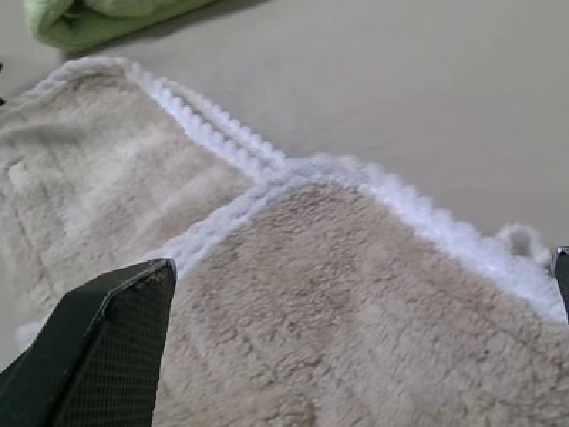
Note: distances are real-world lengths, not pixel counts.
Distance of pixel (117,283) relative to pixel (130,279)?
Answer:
0.4 cm
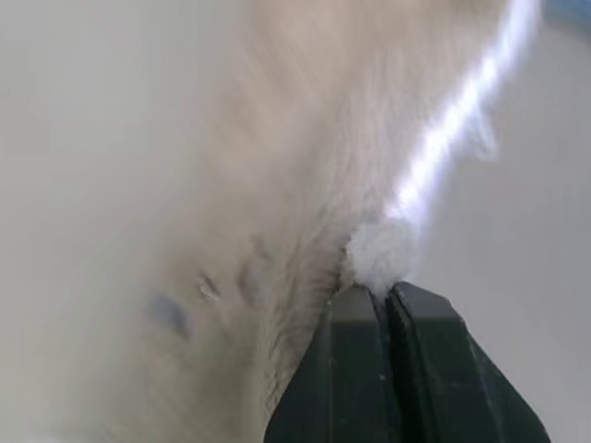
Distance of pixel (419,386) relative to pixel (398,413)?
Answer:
0.4 cm
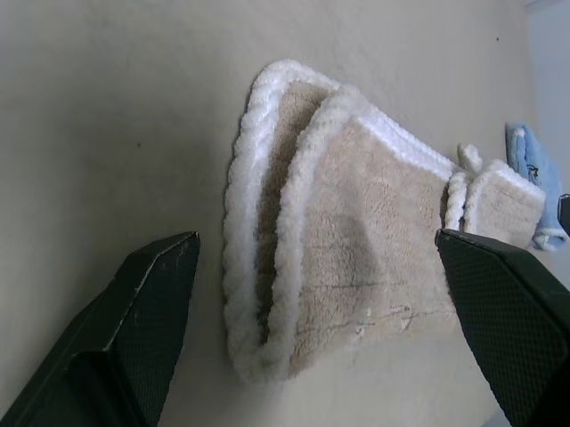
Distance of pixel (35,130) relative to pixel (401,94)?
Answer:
18.8 cm
